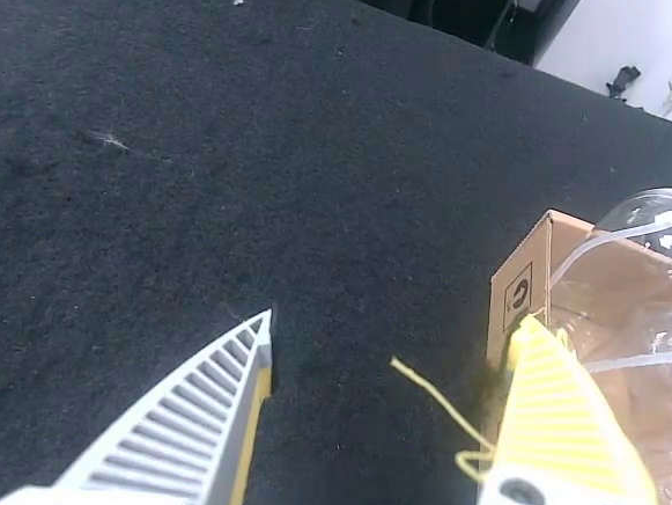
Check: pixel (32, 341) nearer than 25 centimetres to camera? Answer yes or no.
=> Yes
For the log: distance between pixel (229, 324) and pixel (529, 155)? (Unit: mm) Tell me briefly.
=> As the crow flies, pixel (229, 324) to pixel (529, 155) is 208 millimetres.
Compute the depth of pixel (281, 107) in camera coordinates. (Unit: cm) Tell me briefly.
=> Along the camera's viewing axis, pixel (281, 107) is 28.3 centimetres out.
